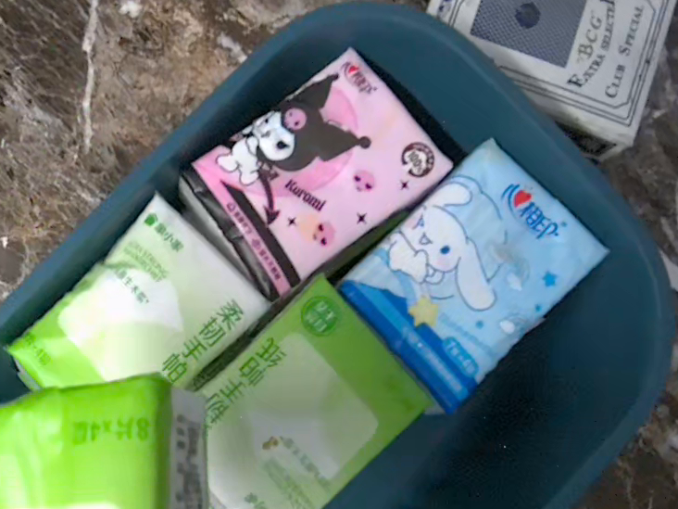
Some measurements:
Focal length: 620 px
- How far back from the lens is point x=620, y=429 (cm)?
- I'd say 23.0 cm.
- Give the depth of point x=62, y=55 relative to the camera. Report lengths in cm.
- About 26.8 cm from the camera.
- In three-dimensional space, how far apart are point x=261, y=184 and point x=311, y=260 (cm)?
- About 2.9 cm, straight-line.
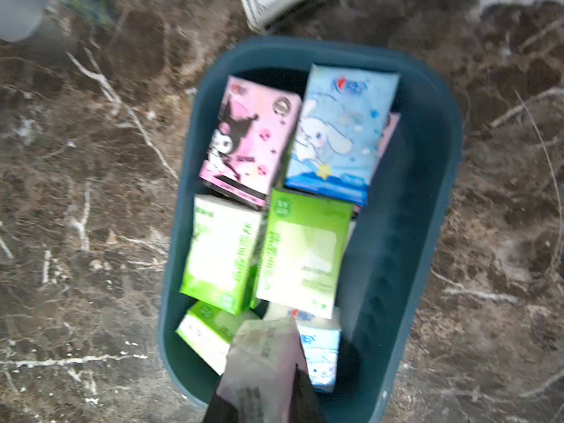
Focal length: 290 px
- How far back from the lens is point x=11, y=171 (cm)?
- I'd say 30.8 cm.
- Give the depth of point x=351, y=317 relative to the camera. Report lengths in cm.
- About 24.8 cm from the camera.
- In three-dimensional space, how far apart are point x=528, y=96 and point x=497, y=205 (cm)?
- About 7.3 cm, straight-line.
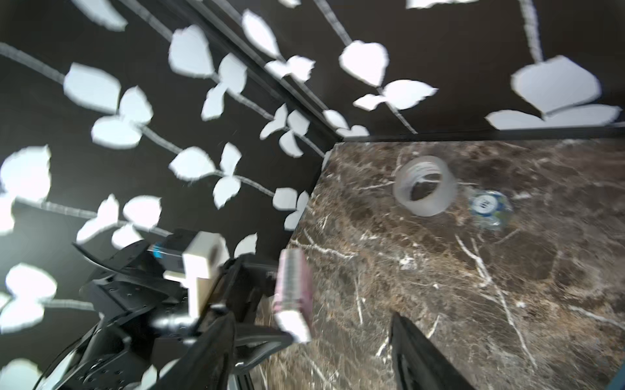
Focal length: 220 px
- How far back from the lens is point x=385, y=88 (cm)?
- I'd say 45.5 cm.
- Give the depth of point x=397, y=375 relative to the camera. Report lengths in cm.
- About 8.7 cm from the camera.
- In three-dimensional space, how far apart are point x=354, y=207 and point x=397, y=375 (cm)?
- About 49.0 cm, straight-line.
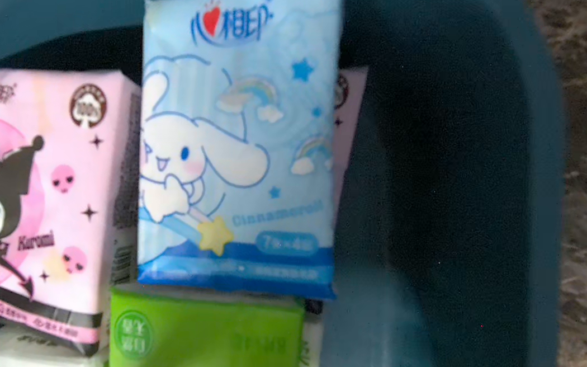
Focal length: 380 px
- How far back from the lens is point x=12, y=129 (cm)?
- I'd say 9.6 cm.
- Give the depth of point x=225, y=340 relative to the camera. Report lengths in cm.
- About 9.0 cm from the camera.
- In three-dimensional space, how far apart are point x=520, y=67 and point x=225, y=340 (cm)?
- About 8.4 cm, straight-line.
